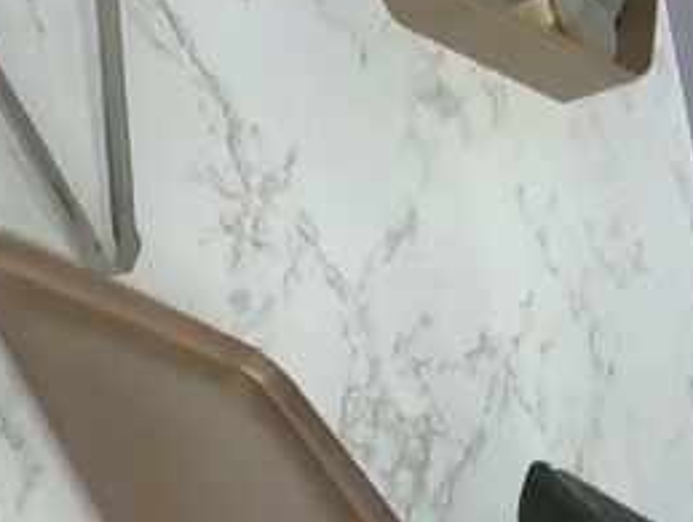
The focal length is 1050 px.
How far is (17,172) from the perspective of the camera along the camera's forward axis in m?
0.494

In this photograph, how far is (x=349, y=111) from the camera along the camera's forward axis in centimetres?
62.9

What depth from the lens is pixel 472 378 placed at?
26.21 inches

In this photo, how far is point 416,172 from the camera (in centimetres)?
65.6

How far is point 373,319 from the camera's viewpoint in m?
0.620

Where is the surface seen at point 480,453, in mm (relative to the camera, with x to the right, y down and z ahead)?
(83, 122, 663)

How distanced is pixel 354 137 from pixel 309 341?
0.126 meters

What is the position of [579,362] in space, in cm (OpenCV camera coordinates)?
(15.6, 7.0, 73.0)

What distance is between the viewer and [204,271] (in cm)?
55.3

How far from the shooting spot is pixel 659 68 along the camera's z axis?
0.824m

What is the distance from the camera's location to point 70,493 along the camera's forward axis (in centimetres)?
49.0

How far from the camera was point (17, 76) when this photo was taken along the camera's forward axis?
501 millimetres

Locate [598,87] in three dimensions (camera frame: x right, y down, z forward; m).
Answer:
(0.161, -0.111, 0.715)
